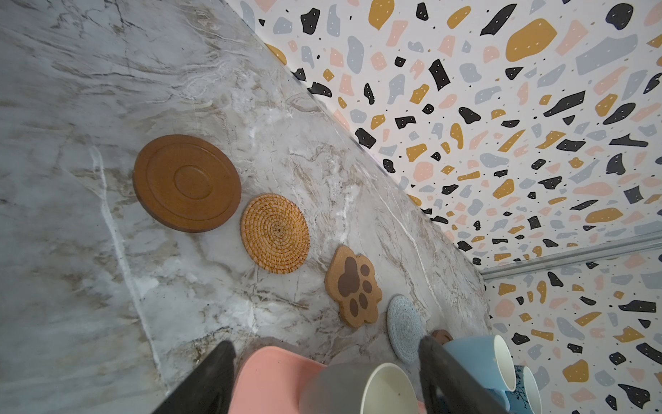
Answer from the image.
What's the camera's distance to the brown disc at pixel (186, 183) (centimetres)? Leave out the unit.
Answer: 26.9
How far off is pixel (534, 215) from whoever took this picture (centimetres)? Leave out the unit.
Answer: 67.2
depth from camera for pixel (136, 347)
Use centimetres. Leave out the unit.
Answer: 19.9
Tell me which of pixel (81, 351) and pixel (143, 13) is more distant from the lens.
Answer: pixel (143, 13)
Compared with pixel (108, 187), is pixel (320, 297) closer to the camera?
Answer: No
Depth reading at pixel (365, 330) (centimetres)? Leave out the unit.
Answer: 38.4
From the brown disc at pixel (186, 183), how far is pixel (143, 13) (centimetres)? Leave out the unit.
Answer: 23.1
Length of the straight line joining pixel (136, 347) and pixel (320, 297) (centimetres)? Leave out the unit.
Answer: 21.0
